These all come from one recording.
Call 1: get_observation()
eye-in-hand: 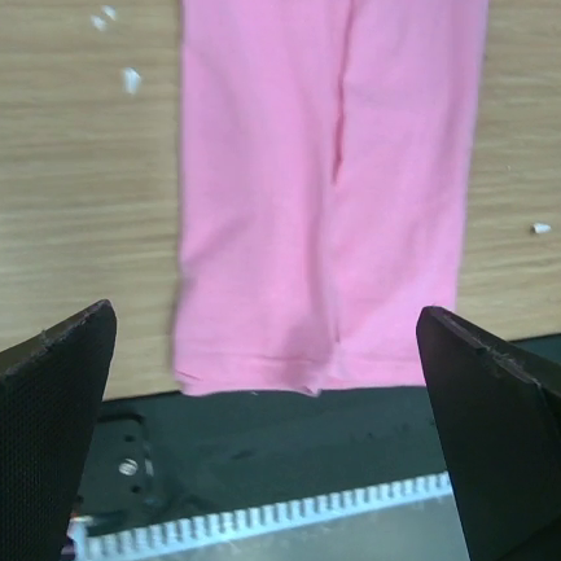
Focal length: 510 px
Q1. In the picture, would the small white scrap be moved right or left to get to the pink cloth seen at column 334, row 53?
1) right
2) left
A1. 1)

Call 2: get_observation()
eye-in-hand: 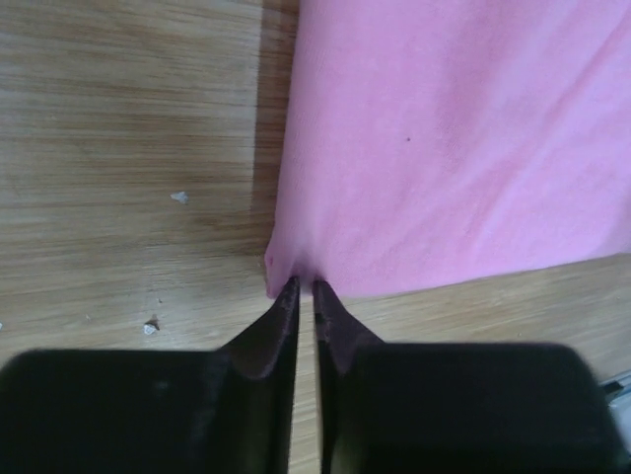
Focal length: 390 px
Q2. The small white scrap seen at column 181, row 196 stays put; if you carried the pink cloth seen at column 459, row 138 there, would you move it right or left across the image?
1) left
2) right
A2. 1)

